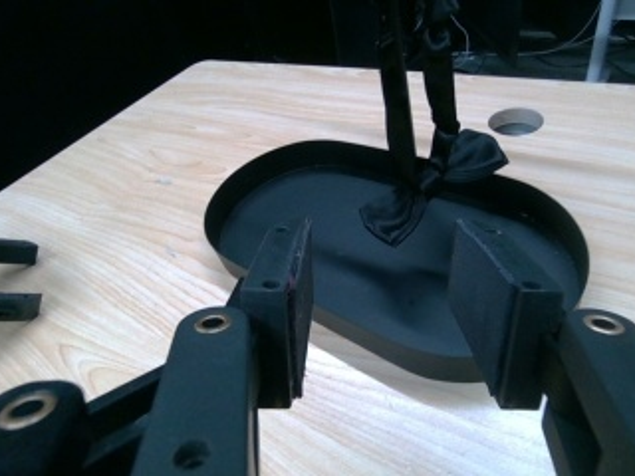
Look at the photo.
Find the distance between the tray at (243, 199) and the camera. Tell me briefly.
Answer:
The depth of the tray at (243, 199) is 41.4cm.
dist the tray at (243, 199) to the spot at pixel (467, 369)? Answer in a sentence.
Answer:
The Euclidean distance from the tray at (243, 199) to the spot at pixel (467, 369) measures 26.3cm.
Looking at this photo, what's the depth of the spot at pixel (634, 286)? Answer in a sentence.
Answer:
The spot at pixel (634, 286) lies at roughly 25.1cm from the camera.
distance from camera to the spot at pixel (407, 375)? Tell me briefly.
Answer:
The depth of the spot at pixel (407, 375) is 25.1cm.
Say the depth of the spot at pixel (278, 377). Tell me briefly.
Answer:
The spot at pixel (278, 377) sits 7.8cm from the camera.
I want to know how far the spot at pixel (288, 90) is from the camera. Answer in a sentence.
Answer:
In camera coordinates, the spot at pixel (288, 90) has a depth of 57.1cm.
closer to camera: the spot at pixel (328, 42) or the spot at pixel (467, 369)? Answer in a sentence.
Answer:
Between the spot at pixel (328, 42) and the spot at pixel (467, 369), the lens is nearest to the spot at pixel (467, 369).
